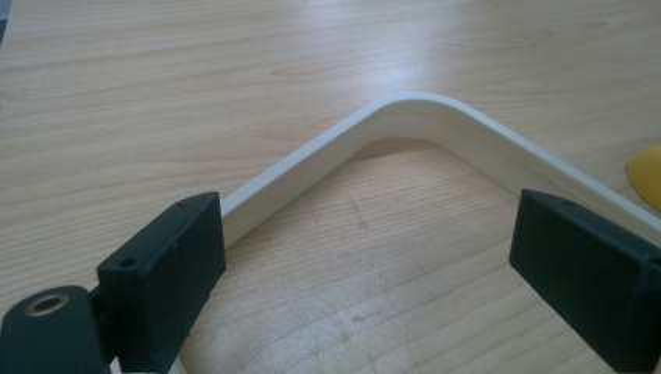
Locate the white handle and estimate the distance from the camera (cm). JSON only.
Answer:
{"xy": [406, 116], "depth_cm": 18.6}

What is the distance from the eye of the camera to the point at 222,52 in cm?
23.7

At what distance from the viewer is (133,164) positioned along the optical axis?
0.572 feet

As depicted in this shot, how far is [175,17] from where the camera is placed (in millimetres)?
257

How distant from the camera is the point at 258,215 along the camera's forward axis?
0.154 metres

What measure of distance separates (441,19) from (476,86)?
0.301 feet

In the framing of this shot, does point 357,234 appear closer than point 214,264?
No

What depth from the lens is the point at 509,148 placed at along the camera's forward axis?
0.552 feet

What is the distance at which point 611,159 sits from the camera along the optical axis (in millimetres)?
210

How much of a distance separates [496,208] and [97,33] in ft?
0.935

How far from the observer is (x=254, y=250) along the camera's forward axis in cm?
15.2

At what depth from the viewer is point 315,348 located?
131 millimetres

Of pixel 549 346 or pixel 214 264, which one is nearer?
pixel 214 264

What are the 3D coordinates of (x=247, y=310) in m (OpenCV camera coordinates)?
(-0.034, 0.050, 0.137)

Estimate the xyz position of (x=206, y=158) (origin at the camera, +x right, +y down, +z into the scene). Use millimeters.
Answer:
(-67, -15, 181)

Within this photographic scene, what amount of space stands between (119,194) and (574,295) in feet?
0.596

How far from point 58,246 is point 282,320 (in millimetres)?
103
